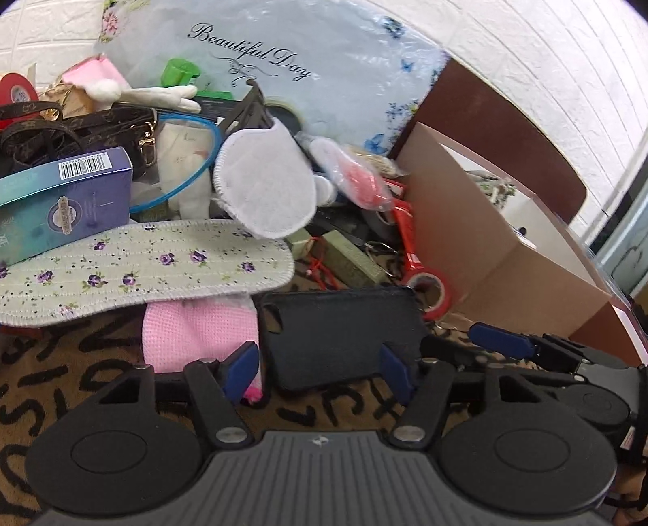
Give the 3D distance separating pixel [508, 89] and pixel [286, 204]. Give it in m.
0.48 m

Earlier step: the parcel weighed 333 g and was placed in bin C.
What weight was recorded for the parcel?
333 g

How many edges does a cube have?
Twelve edges

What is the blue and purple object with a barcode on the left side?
It is a small box.

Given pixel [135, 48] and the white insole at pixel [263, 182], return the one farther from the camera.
pixel [135, 48]

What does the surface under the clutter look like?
It is a brown covering printed with black script-like lettering.

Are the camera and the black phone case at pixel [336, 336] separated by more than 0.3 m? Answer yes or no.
no

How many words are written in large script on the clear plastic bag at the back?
There are two words in large script on the bag.

